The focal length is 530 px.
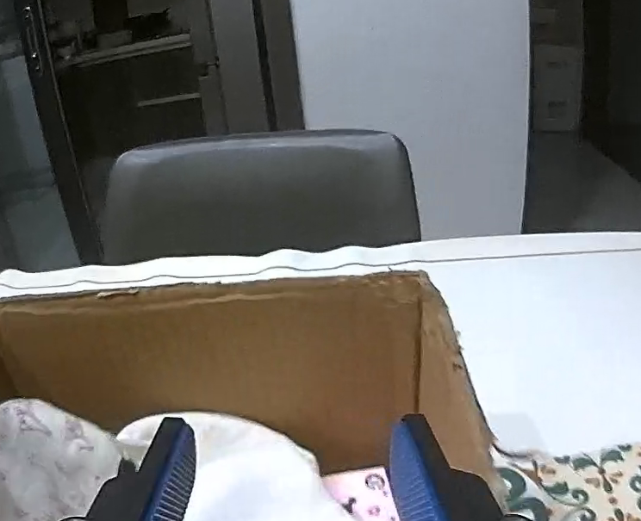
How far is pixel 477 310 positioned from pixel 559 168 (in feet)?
8.402

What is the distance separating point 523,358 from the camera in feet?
1.269

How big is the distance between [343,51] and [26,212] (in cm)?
114.9

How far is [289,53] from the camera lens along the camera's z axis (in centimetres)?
123.2

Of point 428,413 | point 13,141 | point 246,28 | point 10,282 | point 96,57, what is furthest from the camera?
point 96,57

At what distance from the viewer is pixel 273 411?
26.0 cm

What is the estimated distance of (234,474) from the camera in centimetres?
20.6

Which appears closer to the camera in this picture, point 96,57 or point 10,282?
point 10,282

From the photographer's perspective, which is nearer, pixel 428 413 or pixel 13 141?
pixel 428 413

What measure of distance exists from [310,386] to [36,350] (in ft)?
0.470

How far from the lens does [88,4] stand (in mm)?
3038

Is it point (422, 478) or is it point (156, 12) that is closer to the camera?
point (422, 478)

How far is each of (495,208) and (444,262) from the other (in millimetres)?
967

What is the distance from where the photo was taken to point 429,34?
3.889ft

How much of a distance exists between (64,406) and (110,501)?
0.702 feet

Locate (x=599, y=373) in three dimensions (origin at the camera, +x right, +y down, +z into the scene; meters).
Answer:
(0.214, 0.083, 0.361)

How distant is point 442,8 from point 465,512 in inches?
50.37

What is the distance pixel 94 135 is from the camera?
3.221 meters

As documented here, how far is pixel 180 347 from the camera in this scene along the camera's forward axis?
0.794 feet

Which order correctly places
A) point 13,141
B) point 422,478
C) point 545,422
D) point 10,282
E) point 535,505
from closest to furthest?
point 422,478 → point 535,505 → point 545,422 → point 10,282 → point 13,141

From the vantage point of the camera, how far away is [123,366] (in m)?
0.248

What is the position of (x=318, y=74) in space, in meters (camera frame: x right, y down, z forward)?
(-0.002, -0.456, 1.248)

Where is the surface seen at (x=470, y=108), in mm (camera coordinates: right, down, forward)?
(381, -386, 1270)
